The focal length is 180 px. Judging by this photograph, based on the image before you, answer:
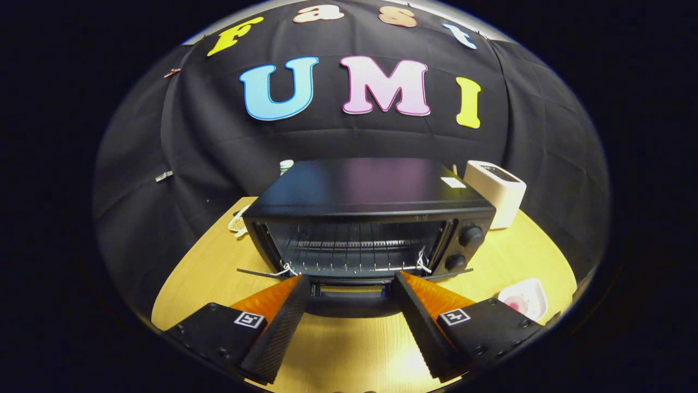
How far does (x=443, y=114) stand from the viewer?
0.60 metres

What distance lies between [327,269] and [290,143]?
22.21 inches

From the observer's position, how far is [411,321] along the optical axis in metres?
0.09

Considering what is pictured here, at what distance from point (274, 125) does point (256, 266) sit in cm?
57.2

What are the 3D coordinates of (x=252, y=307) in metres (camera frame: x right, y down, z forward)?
(-0.062, 0.073, 0.078)

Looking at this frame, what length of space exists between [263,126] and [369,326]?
0.76m

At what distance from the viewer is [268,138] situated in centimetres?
60.1

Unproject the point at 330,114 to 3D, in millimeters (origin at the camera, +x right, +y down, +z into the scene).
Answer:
(-86, -379, 587)

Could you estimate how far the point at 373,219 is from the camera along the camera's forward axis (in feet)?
0.62

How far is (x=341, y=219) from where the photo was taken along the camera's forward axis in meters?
0.19

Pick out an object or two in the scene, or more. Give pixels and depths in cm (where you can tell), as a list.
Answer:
- toaster oven (371, 218): 19.0 cm
- pale wooden table (349, 350)
- white toaster (499, 191): 34.6 cm
- wire rack (349, 248)
- small white tray (526, 297)

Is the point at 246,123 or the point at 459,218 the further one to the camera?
the point at 246,123

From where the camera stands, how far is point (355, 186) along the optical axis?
0.816 feet

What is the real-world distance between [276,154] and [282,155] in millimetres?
26

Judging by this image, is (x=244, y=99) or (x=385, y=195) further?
(x=244, y=99)

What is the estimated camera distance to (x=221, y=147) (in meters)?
0.57

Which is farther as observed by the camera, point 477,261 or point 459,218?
point 477,261

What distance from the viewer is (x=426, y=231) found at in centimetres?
27.7
